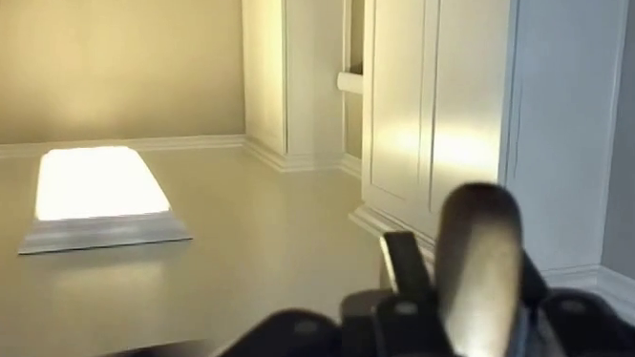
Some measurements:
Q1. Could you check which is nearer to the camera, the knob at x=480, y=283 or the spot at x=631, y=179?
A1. the knob at x=480, y=283

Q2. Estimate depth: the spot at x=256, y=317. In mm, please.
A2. ~1697 millimetres

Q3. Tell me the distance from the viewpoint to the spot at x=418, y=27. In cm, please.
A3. ~204 centimetres

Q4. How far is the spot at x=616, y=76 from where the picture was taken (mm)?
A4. ~1722 millimetres

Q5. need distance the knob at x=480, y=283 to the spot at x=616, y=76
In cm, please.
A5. ~176 centimetres

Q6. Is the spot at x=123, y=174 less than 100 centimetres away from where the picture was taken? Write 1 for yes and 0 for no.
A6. 0

